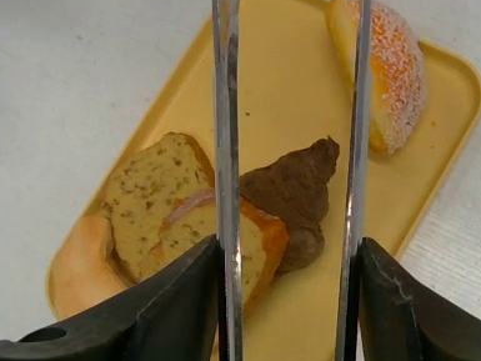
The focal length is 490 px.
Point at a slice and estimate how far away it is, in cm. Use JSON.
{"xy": [161, 175], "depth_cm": 35.1}
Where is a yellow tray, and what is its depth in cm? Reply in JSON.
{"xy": [294, 96], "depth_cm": 36.9}
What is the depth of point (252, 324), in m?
0.34
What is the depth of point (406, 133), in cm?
31.7
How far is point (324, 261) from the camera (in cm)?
33.8
